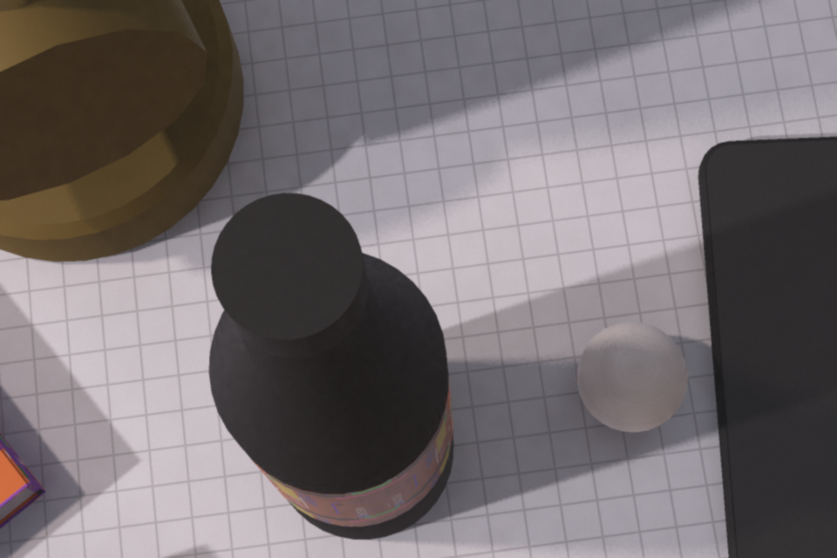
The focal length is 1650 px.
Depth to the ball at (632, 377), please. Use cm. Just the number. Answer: 51.5
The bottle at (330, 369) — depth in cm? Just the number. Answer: 35.3
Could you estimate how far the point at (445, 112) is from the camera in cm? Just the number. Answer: 57.7
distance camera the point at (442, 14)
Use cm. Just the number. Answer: 58.7
